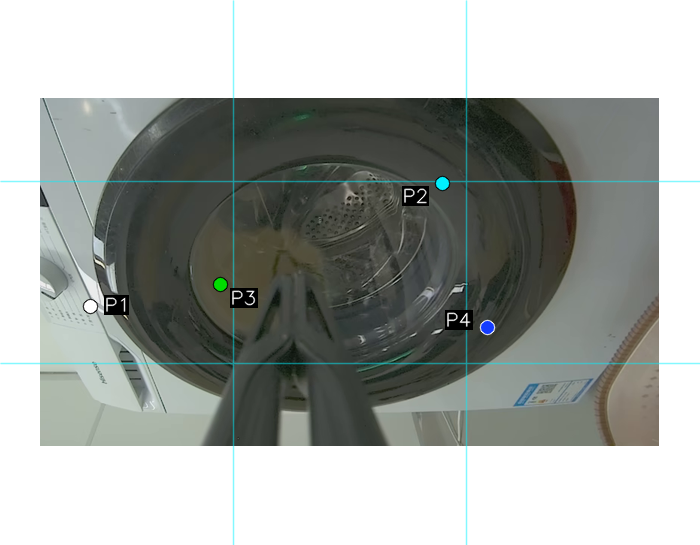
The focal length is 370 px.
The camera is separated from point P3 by 0.442 m.
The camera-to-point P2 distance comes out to 0.359 m.
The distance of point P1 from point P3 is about 0.171 m.
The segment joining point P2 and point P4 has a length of 0.210 m.
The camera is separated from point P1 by 0.425 m.
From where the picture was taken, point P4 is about 0.483 m away.
